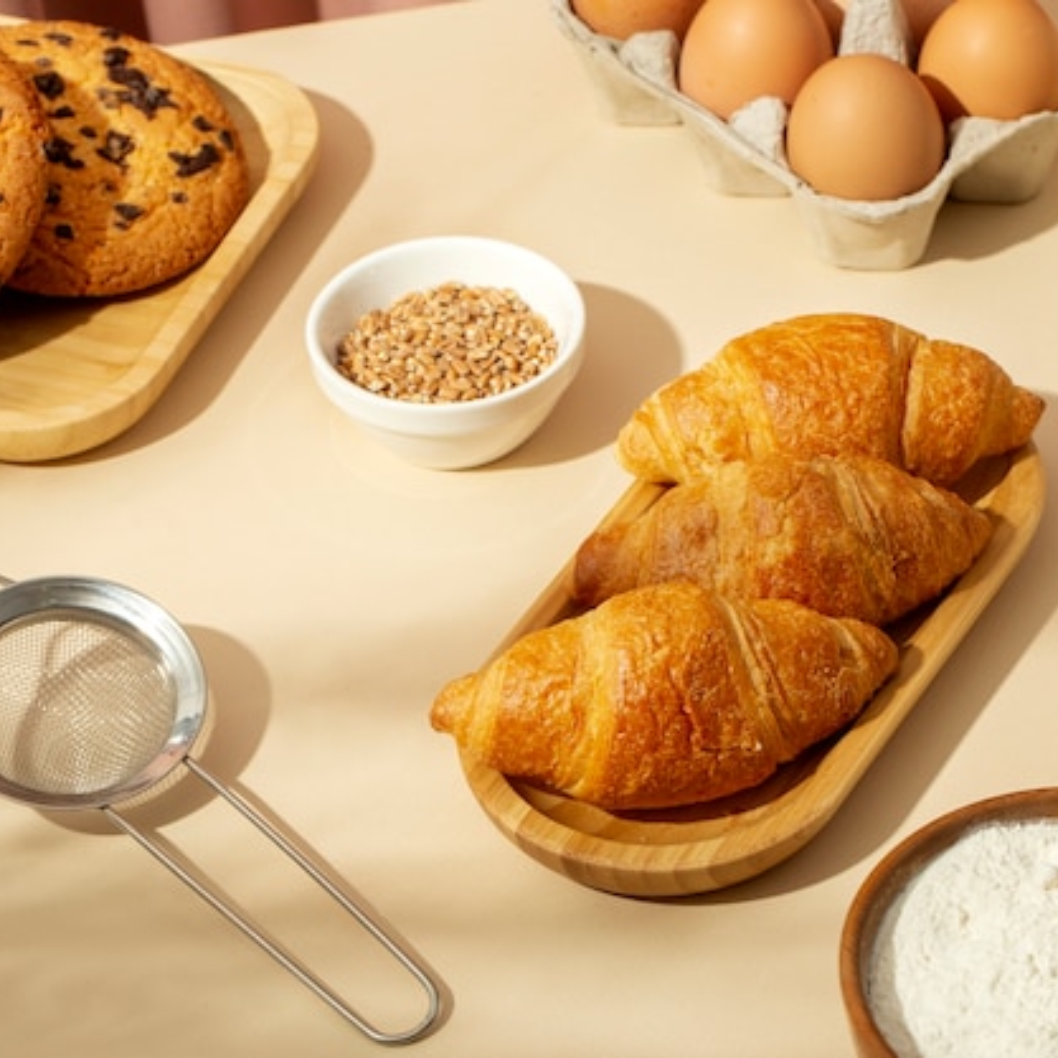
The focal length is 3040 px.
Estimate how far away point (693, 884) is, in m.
0.710
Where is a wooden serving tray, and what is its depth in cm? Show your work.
Position in the image: (795, 785)
Endpoints: (561, 871), (1038, 521)
Size in the image = √((1038 − 561)² + (871 − 521)²) = 592 px
True size ≈ 14.0 cm
Depth = focal length × true size ÷ size in the image = 3040 × 14.0 ÷ 592 = 71.9 cm
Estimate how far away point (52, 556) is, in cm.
81.9
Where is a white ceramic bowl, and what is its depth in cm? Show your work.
Position in the image: (460, 417)
Endpoints: (305, 343), (582, 348)
Size in the image = √((582 − 305)² + (348 − 343)²) = 277 px
True size ≈ 7.7 cm
Depth = focal length × true size ÷ size in the image = 3040 × 7.7 ÷ 277 = 84.5 cm
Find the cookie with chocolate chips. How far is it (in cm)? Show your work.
Position in the image: (123, 161)
Endpoints: (87, 24), (153, 285)
Size in the image = √((153 − 87)² + (285 − 24)²) = 269 px
True size ≈ 7.8 cm
Depth = focal length × true size ÷ size in the image = 3040 × 7.8 ÷ 269 = 88.1 cm
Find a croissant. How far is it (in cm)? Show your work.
Position in the image: (666, 693)
Endpoints: (432, 724), (894, 663)
Size in the image = √((894 − 432)² + (724 − 663)²) = 466 px
True size ≈ 10.9 cm
Depth = focal length × true size ÷ size in the image = 3040 × 10.9 ÷ 466 = 71.1 cm
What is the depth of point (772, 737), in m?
0.714
